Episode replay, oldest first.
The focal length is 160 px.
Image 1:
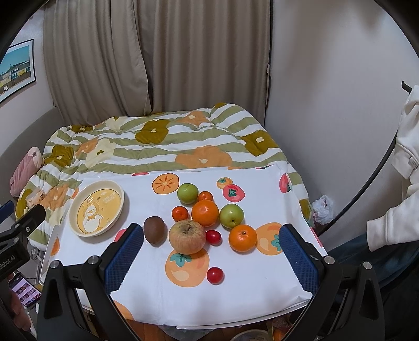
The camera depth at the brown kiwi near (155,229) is thirty-two centimetres.
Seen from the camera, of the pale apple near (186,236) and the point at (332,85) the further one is the point at (332,85).
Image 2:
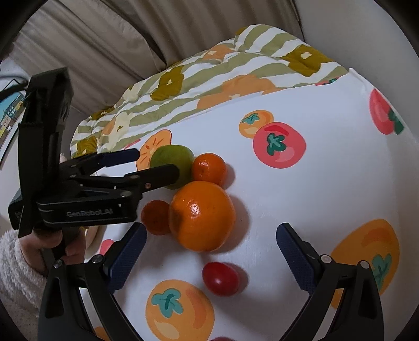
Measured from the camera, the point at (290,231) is nine centimetres away.
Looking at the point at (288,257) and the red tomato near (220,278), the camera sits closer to the point at (288,257).
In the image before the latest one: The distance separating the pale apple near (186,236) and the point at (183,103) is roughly one hundred thirty-three centimetres.
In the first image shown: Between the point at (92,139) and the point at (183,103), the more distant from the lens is the point at (183,103).
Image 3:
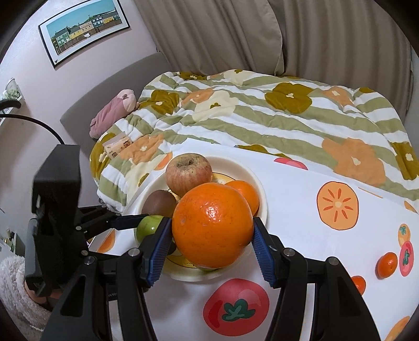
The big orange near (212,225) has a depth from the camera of nine centimetres.
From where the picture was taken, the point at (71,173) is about seven centimetres away.
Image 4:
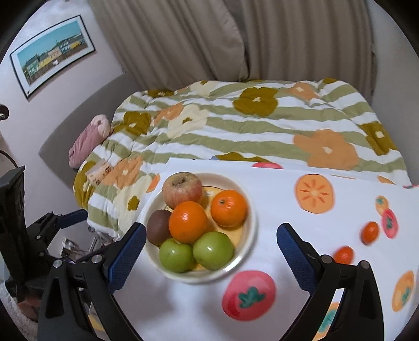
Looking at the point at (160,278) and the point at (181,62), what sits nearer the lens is the point at (160,278).
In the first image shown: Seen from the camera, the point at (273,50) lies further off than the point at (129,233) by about eighty-five centimetres.
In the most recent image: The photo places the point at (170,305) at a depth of twenty centimetres.
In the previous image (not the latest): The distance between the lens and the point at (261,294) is fifteen centimetres.
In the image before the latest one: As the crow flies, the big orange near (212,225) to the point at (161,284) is eighteen centimetres.
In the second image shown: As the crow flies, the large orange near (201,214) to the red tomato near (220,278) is five centimetres.
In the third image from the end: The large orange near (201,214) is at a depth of twelve centimetres.
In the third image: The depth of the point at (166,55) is one hundred seventeen centimetres.
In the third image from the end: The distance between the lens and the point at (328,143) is fourteen centimetres.
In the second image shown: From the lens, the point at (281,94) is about nineteen centimetres away.
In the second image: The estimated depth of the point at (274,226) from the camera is thirteen centimetres.
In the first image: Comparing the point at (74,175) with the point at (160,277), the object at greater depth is the point at (74,175).
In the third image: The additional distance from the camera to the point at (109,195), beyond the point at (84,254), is fifty-eight centimetres.
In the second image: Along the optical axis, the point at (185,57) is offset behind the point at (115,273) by eighty-eight centimetres.
